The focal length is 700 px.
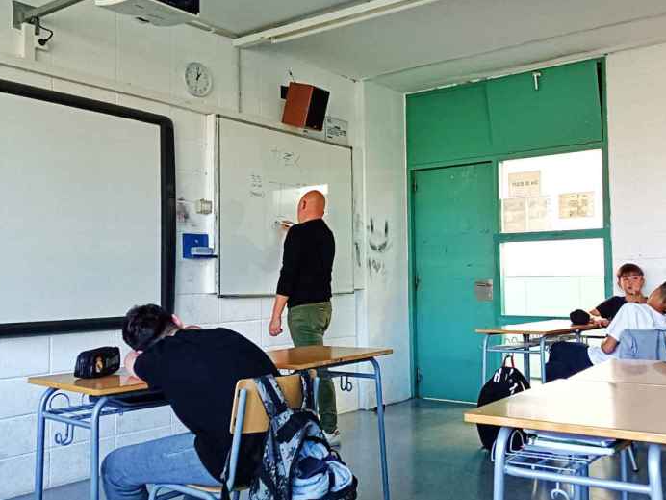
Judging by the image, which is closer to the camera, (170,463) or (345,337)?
(170,463)

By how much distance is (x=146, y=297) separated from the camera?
4.19 m

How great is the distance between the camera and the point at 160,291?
4247 mm

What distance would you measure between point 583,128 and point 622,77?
18.1 inches

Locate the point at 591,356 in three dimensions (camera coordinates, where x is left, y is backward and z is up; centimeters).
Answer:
(-149, -392, -61)

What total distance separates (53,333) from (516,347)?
2659 mm

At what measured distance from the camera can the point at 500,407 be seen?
1758 mm

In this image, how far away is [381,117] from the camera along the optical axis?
611cm

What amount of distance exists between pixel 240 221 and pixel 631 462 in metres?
2.83

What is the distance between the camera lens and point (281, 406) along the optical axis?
2.11 meters

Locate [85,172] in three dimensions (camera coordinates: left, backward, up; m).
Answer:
(1.34, -3.91, 0.42)

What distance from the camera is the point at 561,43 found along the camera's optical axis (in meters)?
5.04

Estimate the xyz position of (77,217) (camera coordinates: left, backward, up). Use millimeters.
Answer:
(1366, -3860, 176)

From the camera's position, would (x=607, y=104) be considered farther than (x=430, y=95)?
No

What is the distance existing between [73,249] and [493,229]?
3.36m

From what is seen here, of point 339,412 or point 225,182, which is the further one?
point 339,412

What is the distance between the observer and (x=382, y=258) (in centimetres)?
604

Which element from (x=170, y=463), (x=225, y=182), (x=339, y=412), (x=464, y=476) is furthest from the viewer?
(x=339, y=412)

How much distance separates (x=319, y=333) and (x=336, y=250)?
137 cm

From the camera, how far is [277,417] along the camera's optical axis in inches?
80.8

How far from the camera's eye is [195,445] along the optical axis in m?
2.23

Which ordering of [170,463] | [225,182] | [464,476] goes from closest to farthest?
[170,463]
[464,476]
[225,182]

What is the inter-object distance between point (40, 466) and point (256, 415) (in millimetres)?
1097
